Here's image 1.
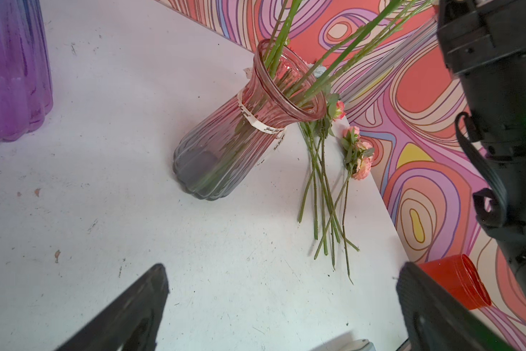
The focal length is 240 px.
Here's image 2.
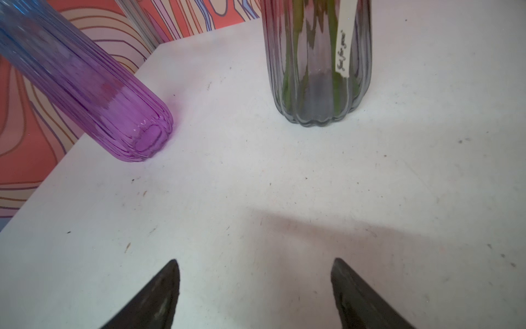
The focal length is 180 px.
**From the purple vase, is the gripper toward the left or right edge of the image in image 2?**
right

